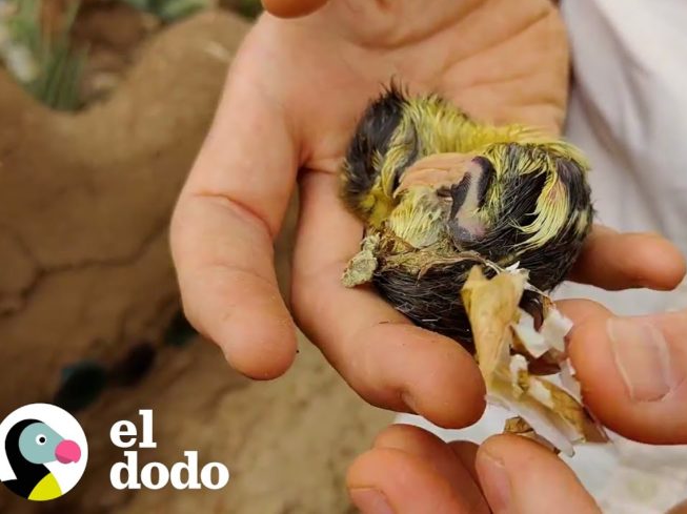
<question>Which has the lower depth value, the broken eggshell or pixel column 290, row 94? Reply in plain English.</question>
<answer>For the broken eggshell versus pixel column 290, row 94, closer to the camera is the broken eggshell.</answer>
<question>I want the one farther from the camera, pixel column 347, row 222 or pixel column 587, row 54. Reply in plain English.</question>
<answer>From the camera's viewpoint, the farther of pixel column 347, row 222 and pixel column 587, row 54 is pixel column 587, row 54.</answer>
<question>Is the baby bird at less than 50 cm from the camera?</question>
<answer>yes</answer>
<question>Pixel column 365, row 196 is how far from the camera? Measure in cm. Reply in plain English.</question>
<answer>The estimated depth of pixel column 365, row 196 from the camera is 29.6 cm.</answer>
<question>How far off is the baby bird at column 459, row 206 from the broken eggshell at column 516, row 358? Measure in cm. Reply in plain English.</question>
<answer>A string stretched from the broken eggshell at column 516, row 358 to the baby bird at column 459, row 206 would measure 5.8 cm.</answer>
